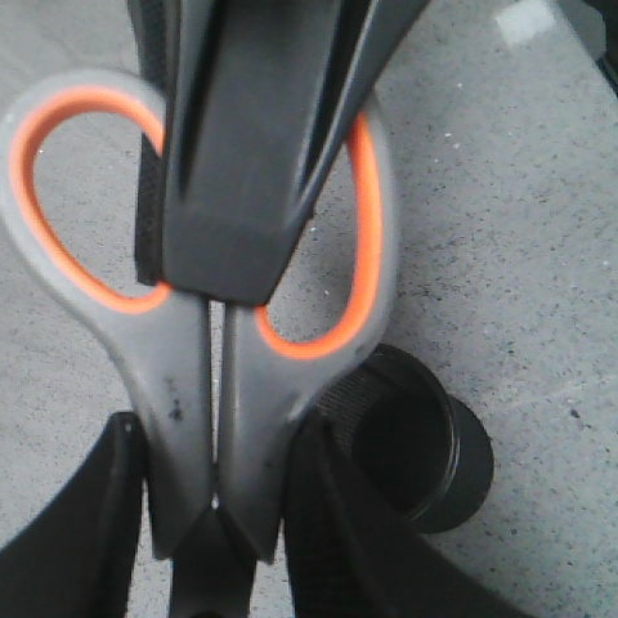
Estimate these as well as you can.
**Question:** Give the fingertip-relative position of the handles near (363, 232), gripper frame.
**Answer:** 26 millimeters to the right / 41 millimeters up / 11 millimeters forward

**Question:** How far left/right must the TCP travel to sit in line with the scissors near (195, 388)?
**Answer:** 4 millimeters to the left

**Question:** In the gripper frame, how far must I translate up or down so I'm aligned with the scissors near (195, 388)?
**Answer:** 19 millimeters up

